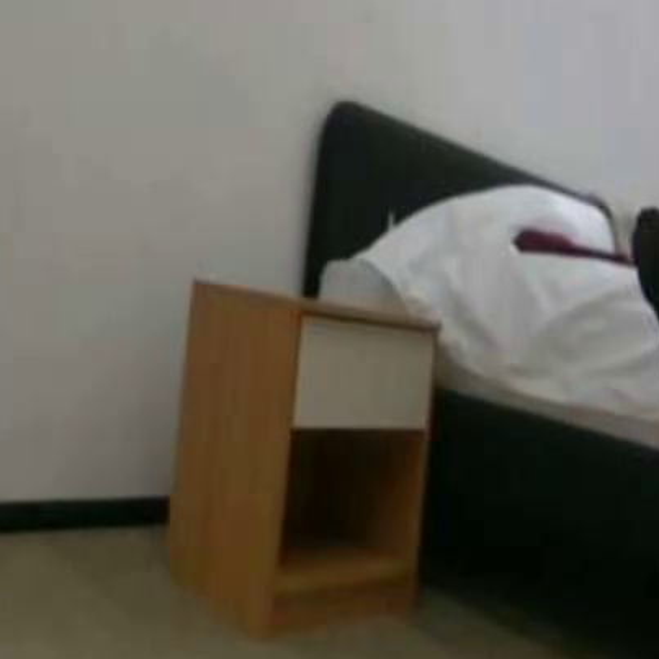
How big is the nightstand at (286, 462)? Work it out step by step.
Actual size ≈ 49.0 cm
Edge pixels: (176, 453), (424, 474)
Size in the image = sqrt((424 - 176)^2 + (474 - 453)^2) = 249 px
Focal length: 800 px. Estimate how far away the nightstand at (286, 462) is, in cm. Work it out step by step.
Distance from the camera = focal length * actual size / size in the image = 800 * 49.0 / 249 = 157.4 cm
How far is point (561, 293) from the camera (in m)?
1.496
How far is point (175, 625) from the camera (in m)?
1.342
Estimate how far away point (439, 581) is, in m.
1.664
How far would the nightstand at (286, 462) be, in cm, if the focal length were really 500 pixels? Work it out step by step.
Distance from the camera = focal length * actual size / size in the image = 500 * 49.0 / 249 = 98.4 cm
